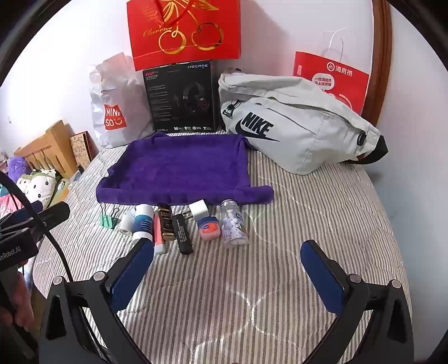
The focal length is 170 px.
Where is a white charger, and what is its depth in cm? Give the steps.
Position in the image: (199, 209)
Opposite edges: (195, 202), (202, 217)
Span in the image = sqrt((202 - 195)**2 + (217 - 202)**2) = 17 px
Real span ~ 3.0 cm
Distance from the camera = focal length * real span / span in the image = 170 * 3.0 / 17 = 30.0 cm
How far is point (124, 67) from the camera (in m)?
0.352
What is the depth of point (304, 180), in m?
0.376
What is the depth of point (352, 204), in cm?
32.0
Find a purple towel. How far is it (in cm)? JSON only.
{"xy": [178, 170], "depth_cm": 40.0}
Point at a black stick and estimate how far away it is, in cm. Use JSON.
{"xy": [181, 233], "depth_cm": 27.8}
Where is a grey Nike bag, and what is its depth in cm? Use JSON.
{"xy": [296, 129], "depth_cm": 31.6}
